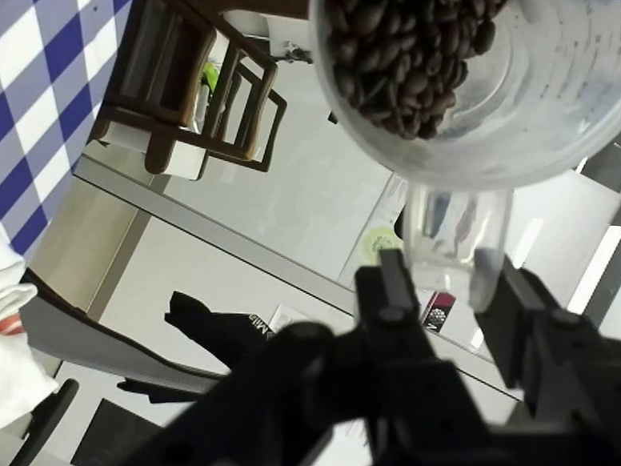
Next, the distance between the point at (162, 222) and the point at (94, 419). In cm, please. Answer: 98.3 centimetres.
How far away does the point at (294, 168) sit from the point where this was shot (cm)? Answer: 271.7 centimetres.
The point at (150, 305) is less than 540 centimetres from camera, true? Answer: Yes.
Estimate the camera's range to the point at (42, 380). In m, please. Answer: 0.520 metres.
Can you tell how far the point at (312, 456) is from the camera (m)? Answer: 0.120 metres.
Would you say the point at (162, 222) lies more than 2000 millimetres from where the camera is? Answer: Yes.
